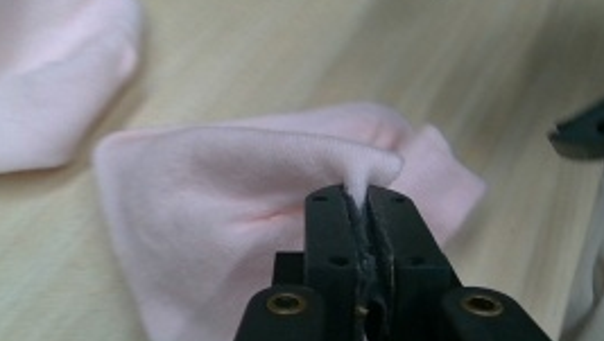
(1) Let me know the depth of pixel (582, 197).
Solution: 7 in
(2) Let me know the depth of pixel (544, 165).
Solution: 7 in
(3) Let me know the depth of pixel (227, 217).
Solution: 5 in
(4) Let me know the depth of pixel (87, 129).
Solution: 6 in
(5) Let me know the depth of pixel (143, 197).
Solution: 5 in
